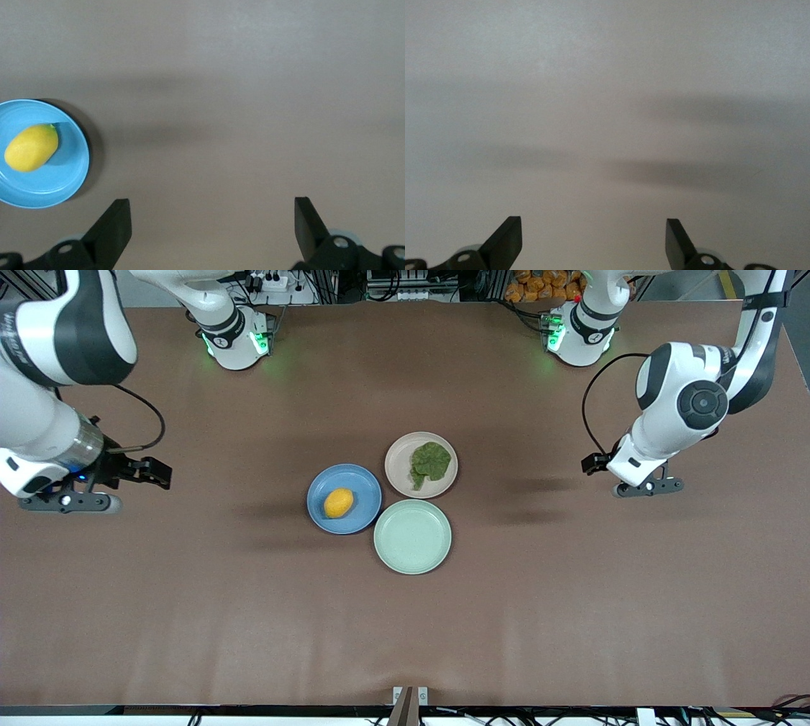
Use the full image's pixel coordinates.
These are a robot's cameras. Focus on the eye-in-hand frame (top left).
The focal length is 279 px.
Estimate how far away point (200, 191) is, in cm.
53.3
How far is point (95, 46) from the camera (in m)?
0.477
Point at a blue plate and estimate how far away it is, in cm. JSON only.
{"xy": [68, 175], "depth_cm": 50.6}
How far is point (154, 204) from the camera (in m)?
0.533
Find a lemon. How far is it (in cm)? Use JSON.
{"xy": [31, 147], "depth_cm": 44.4}
